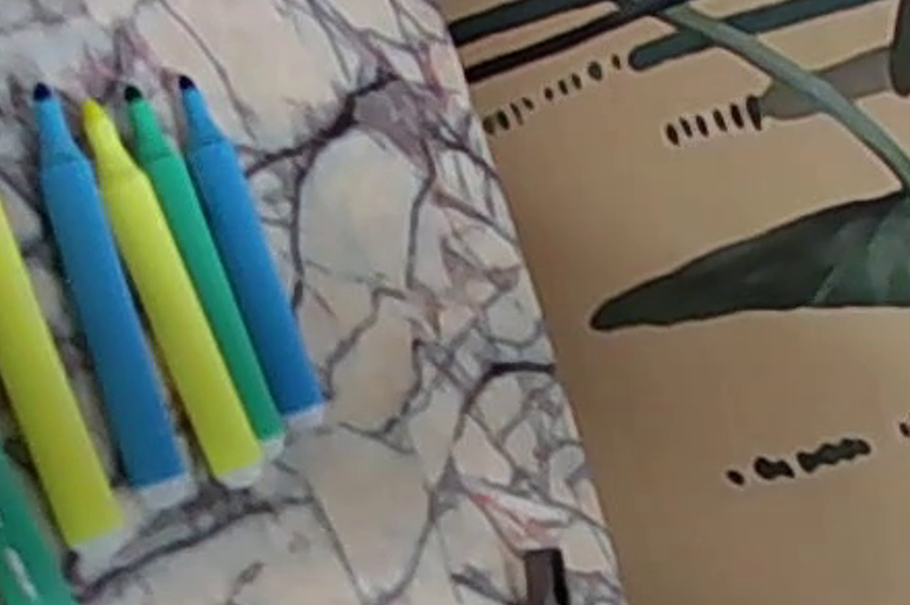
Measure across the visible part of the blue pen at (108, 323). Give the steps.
Physical span ≈ 12.2 cm
Opposite edges: (33, 93), (168, 504)
Span in pixels = √((168 - 33)² + (504 - 93)²) = 433 px
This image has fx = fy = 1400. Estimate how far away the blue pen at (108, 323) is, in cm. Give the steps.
Depth = focal length × physical span / span in pixels = 1400 × 12.2 / 433 = 39.4 cm
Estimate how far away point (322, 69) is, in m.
0.545
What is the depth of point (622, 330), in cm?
76.0
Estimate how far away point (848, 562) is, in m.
0.742
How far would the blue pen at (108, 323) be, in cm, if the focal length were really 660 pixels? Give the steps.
Depth = focal length × physical span / span in pixels = 660 × 12.2 / 433 = 18.6 cm
